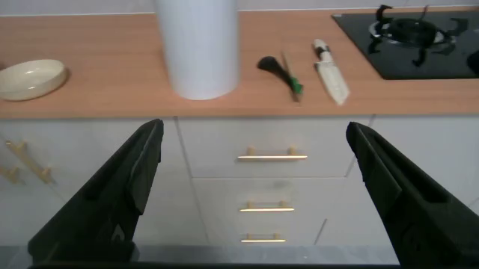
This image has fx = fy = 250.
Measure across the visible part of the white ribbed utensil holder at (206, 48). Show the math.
Actual span ≈ 12.8 cm
Opposite edges: (164, 50), (238, 48)
Span in pixels = √((238 − 164)² + (50 − 48)²) = 74 px
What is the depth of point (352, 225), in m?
0.788
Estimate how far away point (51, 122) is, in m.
0.479
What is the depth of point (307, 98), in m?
0.464
